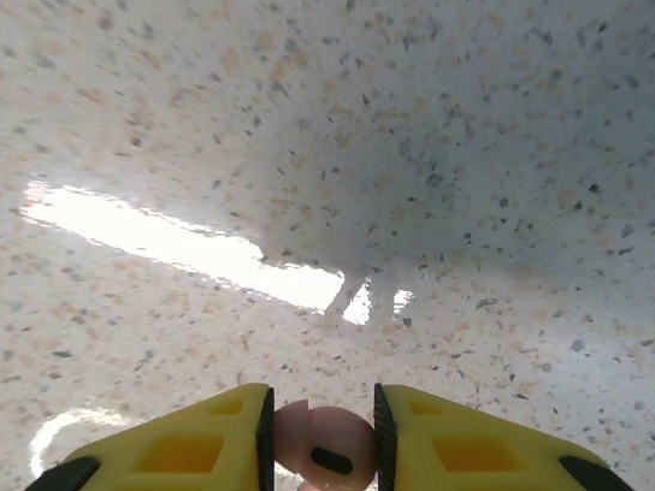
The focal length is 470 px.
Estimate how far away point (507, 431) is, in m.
0.069
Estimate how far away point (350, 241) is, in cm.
12.0
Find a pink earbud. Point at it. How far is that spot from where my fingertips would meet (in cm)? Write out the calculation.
Where the fingertips would meet: pixel (325, 408), depth ≈ 9.3 cm
Pink earbud: pixel (325, 444), depth ≈ 8.3 cm
Ahead = object depth − fingertip depth = 8.3 − 9.3 = -1.0 cm
Right of the fingertips ≈ 0.0 cm
Down from the fingertips ≈ 0.3 cm
Total distance = √(ahead² + right² + down²) = √((-1.0)² + 0.0² + 0.3²) = 1.0 cm
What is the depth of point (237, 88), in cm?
10.9
